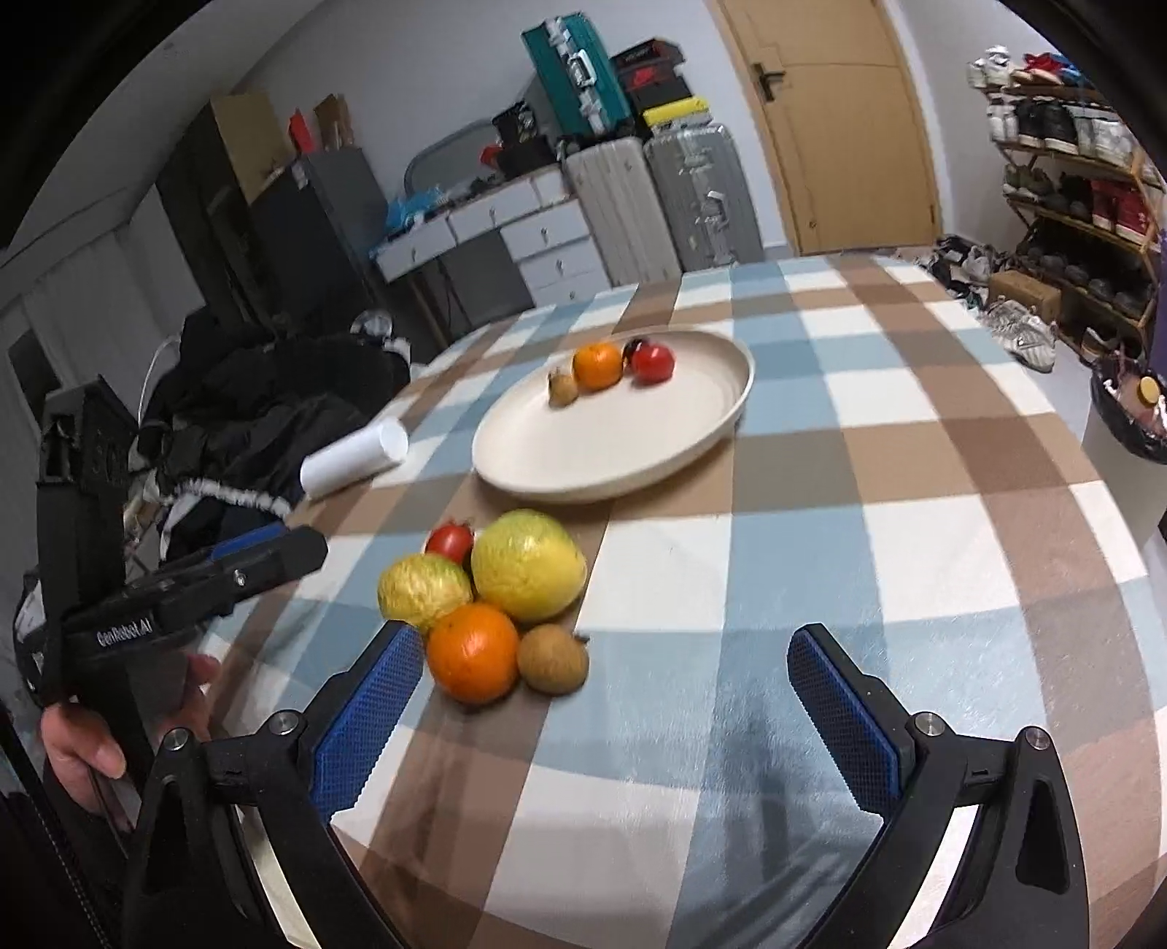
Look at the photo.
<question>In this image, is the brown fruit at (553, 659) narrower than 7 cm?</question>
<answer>yes</answer>
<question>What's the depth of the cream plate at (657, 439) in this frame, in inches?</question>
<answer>Depth: 11.5 in.</answer>
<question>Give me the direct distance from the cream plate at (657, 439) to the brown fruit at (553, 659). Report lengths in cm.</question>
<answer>17.2 cm</answer>
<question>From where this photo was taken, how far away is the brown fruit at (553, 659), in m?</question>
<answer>It's roughly 0.166 m from the lens.</answer>
